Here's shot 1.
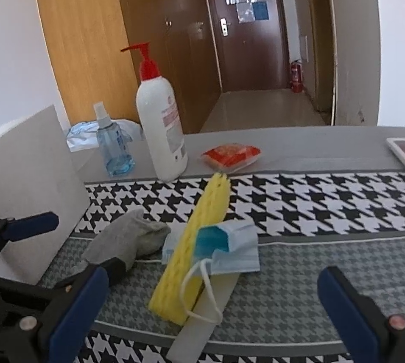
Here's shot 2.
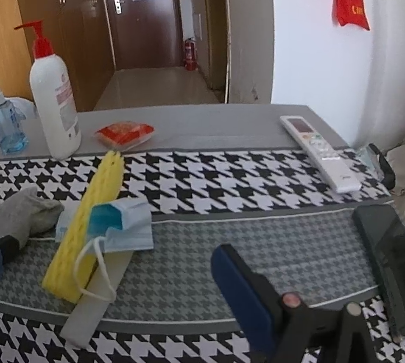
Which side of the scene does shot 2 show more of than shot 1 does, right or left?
Right
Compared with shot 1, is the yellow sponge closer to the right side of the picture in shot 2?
No
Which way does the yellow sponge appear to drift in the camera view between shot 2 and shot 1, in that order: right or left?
Right
